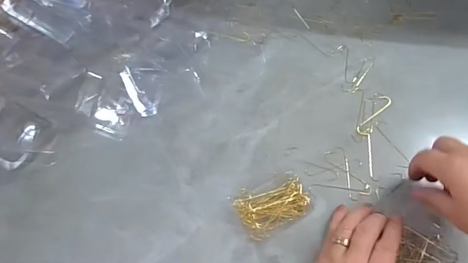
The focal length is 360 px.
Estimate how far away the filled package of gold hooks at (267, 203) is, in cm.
37.8
